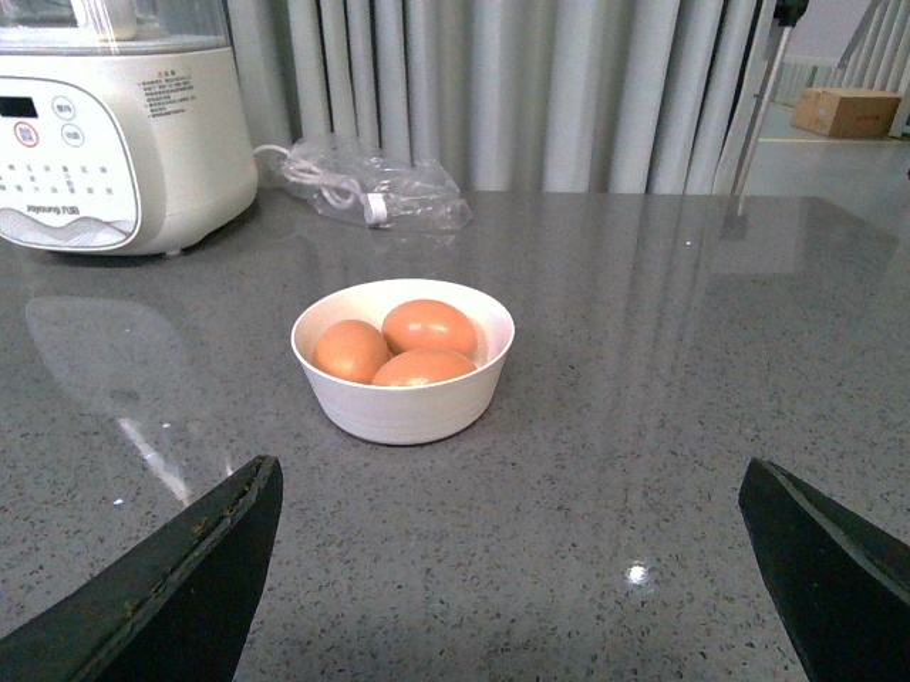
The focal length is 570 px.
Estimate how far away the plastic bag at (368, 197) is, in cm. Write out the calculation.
Real size ≈ 7.6 cm
Opposite edges: (361, 224), (380, 152)
Size in pixels = √((380 − 361)² + (224 − 152)²) = 74 px
Distance from the camera = focal length × real size / size in pixels = 570 × 7.6 / 74 = 58.5 cm
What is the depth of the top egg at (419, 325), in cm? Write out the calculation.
Real size ≈ 5.3 cm
Opposite edges: (383, 324), (474, 329)
Size in pixels = √((474 − 383)² + (329 − 324)²) = 91 px
Distance from the camera = focal length × real size / size in pixels = 570 × 5.3 / 91 = 33.2 cm
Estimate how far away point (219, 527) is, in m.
0.08
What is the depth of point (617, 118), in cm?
68.2
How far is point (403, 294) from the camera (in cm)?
34.9
